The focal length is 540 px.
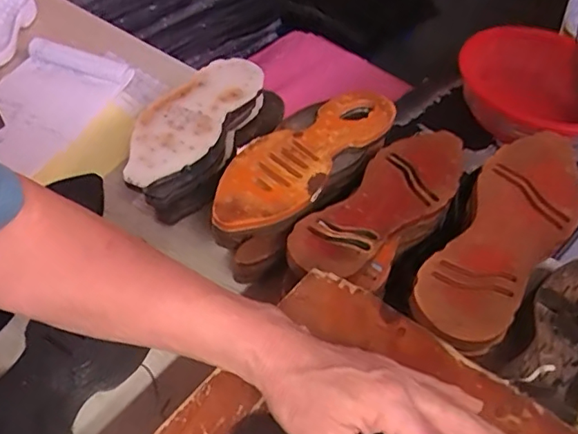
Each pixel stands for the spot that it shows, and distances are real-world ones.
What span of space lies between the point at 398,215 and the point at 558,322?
0.227m

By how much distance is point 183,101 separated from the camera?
28.80 inches

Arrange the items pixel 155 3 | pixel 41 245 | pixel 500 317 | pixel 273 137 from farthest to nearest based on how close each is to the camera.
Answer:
pixel 155 3 > pixel 273 137 > pixel 500 317 > pixel 41 245

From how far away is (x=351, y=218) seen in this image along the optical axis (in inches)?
23.05

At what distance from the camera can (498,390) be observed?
0.388m

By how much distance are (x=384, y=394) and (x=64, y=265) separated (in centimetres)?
21.6

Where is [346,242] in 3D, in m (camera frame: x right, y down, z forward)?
(0.058, 0.026, 0.553)

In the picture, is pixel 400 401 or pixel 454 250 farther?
pixel 454 250

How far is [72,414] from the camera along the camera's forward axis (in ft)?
1.796

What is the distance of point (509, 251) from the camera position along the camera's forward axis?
1.776 ft

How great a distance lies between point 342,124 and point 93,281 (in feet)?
1.364

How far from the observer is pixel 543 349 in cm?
59.2

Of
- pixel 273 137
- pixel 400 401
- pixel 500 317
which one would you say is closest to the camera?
pixel 400 401

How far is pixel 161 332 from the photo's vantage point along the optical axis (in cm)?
34.6

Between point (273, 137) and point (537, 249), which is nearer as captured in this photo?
point (537, 249)

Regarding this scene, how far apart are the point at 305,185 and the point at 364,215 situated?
74mm

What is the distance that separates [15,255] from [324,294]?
0.228 m

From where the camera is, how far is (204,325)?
1.115ft

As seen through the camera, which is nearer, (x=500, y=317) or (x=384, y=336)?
(x=384, y=336)

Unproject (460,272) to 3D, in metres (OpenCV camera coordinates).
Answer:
(0.166, 0.054, 0.528)

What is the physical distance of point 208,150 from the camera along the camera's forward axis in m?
0.679

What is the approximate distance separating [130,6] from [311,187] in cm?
118.9

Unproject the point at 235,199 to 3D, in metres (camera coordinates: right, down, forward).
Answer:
(-0.059, -0.019, 0.586)
